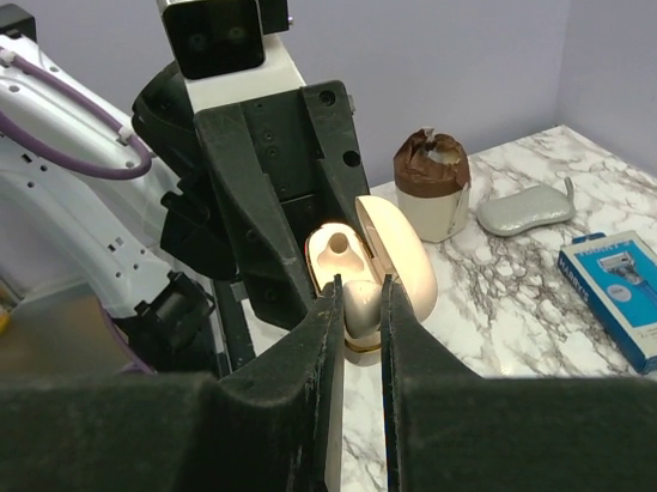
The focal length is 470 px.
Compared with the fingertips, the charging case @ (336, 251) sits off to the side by 1.2 cm left.
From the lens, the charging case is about 17.9 cm away.
